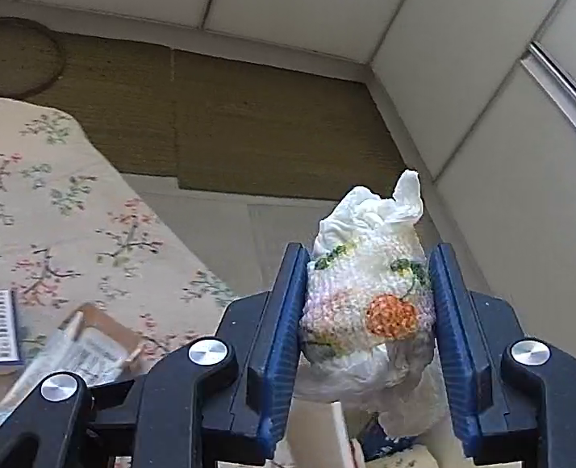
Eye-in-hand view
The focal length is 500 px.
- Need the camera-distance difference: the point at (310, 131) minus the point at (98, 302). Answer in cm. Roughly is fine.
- 65 cm
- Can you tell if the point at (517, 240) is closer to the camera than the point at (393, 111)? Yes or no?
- yes
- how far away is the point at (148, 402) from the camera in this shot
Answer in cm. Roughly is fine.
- 7 cm
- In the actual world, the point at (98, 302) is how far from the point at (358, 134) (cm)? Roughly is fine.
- 81 cm
